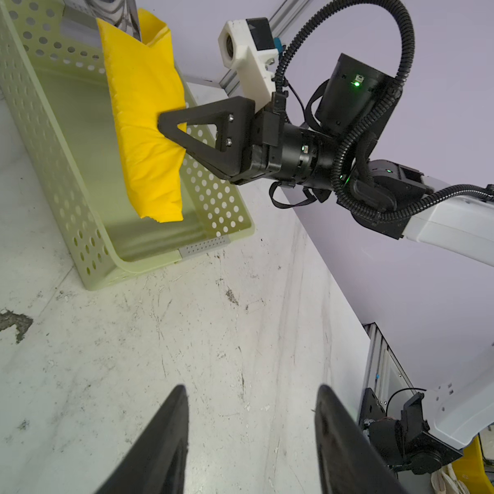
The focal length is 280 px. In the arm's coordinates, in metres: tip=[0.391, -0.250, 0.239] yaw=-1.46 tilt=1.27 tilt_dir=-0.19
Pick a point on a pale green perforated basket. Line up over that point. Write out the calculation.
Pale green perforated basket: pixel (49, 71)
Where the gripper would land: (58, 453)
Gap right in the picture ~ -0.157 m
Gap up in the picture ~ 0.356 m
Picture right, in the arm's axes = (cos(yaw), sin(yaw)) = (cos(-1.46), sin(-1.46)) = (0.111, -0.994)
Picture up, in the arm's axes = (-sin(yaw), cos(yaw)) = (0.994, 0.111)
Move = gap right * picture right + gap up * picture up = -0.157 * (0.111, -0.994) + 0.356 * (0.994, 0.111) = (0.336, 0.196) m
New position = tip + move = (0.391, -0.250) + (0.336, 0.196) = (0.727, -0.054) m
Distance to move = sqrt(0.336**2 + 0.196**2) = 0.389 m
Lined up already (within 0.02 m)? 0.389 >= 0.02, so no
